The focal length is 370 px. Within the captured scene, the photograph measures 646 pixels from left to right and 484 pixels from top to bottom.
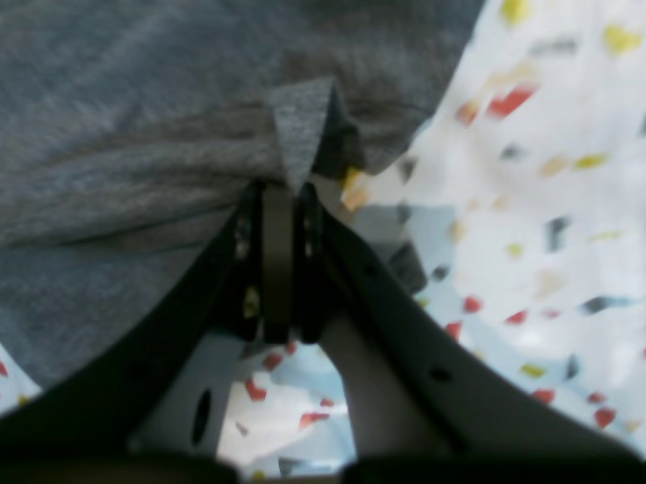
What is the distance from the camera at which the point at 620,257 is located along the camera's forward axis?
0.160m

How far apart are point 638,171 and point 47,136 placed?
0.736 feet

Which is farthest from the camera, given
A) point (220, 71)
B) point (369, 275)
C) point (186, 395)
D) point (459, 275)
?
point (459, 275)

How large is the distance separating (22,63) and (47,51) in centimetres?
1.1

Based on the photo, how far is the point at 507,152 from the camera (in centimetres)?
15.1

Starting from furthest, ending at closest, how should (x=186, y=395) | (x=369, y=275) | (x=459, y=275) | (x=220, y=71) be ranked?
(x=459, y=275) → (x=220, y=71) → (x=369, y=275) → (x=186, y=395)

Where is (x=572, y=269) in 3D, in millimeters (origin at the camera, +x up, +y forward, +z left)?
(-11, 161, -101)

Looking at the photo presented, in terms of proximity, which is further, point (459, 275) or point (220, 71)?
point (459, 275)

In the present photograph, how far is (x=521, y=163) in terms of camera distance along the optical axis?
15.2 cm

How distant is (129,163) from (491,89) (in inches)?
5.41

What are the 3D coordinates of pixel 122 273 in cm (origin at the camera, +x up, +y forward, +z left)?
(-1.2, 13.9, 7.9)

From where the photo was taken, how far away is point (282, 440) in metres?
0.181

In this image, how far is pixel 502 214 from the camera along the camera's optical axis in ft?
0.514

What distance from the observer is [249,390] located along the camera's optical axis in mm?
177

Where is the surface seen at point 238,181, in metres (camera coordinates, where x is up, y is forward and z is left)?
(0.022, 0.129, 0.030)

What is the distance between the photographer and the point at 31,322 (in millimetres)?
140

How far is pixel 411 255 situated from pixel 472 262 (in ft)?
0.082

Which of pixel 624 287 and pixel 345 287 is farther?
pixel 624 287

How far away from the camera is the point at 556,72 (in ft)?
0.473

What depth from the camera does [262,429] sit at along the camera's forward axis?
0.592 ft

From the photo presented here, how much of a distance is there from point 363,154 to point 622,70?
9.9 centimetres

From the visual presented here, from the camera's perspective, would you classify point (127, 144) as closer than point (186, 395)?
No

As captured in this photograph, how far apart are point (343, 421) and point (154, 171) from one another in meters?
0.142
